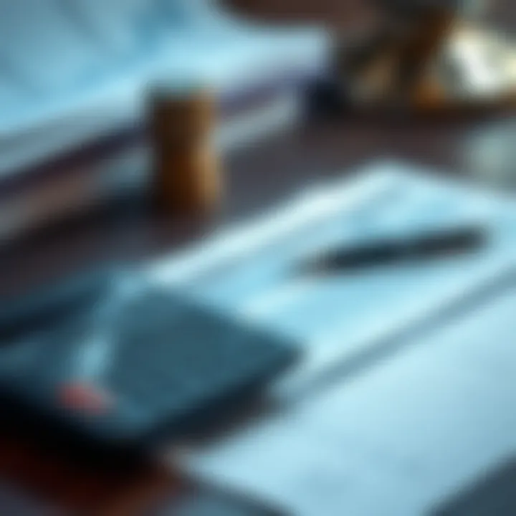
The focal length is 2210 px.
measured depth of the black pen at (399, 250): 148 cm
